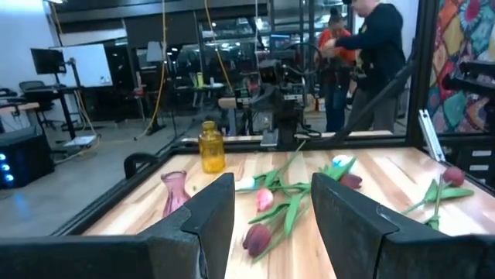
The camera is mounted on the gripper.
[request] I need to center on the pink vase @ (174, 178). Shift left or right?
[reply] Left
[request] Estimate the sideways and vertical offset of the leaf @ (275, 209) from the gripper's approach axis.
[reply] Right: 3.2 cm, down: 19.8 cm
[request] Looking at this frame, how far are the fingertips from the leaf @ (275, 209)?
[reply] 33.3 cm
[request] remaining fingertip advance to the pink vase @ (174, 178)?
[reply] 22.2 cm
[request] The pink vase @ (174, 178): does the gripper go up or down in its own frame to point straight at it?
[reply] Down
